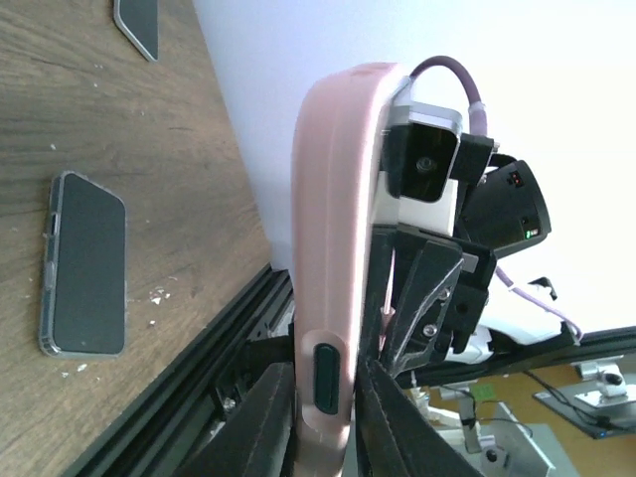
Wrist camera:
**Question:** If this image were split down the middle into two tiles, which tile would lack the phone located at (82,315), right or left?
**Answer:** Right

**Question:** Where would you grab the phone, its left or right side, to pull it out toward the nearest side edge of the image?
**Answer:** Left

